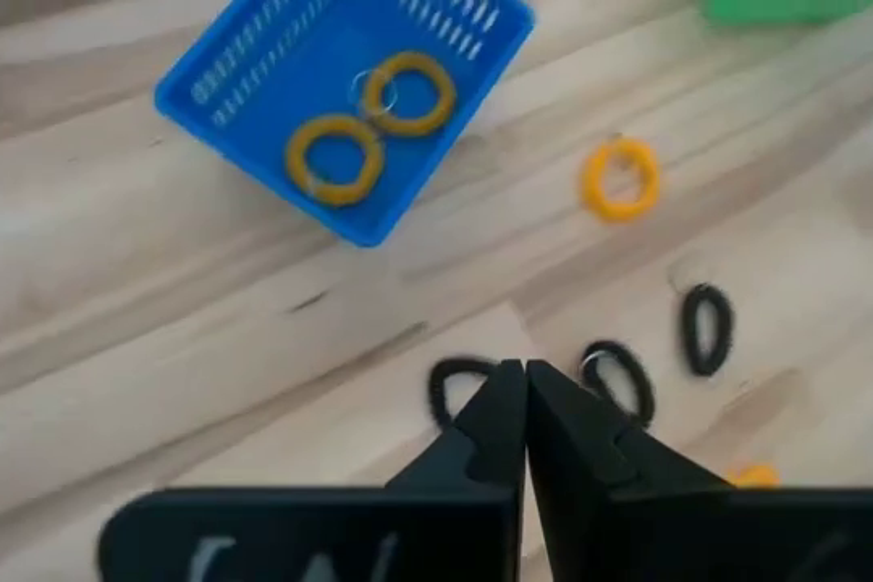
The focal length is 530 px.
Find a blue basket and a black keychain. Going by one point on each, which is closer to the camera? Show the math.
Blue basket: at (272, 67), depth ≈ 27.4 cm
Black keychain: at (707, 361), depth ≈ 33.8 cm
Comparison: 27.4 < 33.8
Closer: blue basket
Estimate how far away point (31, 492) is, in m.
0.238
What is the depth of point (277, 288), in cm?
27.5
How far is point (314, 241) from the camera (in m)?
0.282
